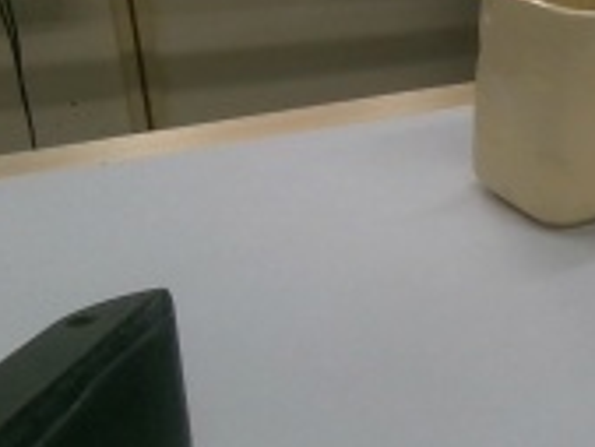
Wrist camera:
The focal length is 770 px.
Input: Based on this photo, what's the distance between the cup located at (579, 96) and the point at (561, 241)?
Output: 73 mm.
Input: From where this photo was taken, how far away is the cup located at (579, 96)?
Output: 335 mm.
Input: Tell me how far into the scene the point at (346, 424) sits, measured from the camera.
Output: 259 mm.
